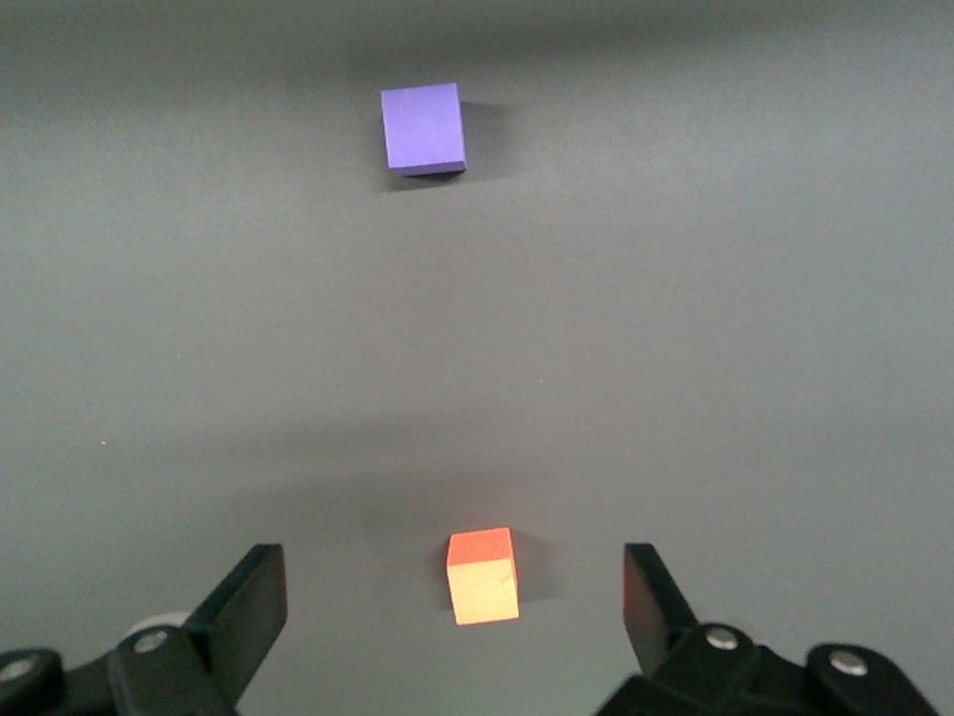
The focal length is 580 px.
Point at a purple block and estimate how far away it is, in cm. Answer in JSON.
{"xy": [422, 115], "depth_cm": 45.4}
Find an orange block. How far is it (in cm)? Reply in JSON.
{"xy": [482, 570], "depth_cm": 52.6}
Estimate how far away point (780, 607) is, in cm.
59.1
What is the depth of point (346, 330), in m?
0.546
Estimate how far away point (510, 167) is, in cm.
51.6
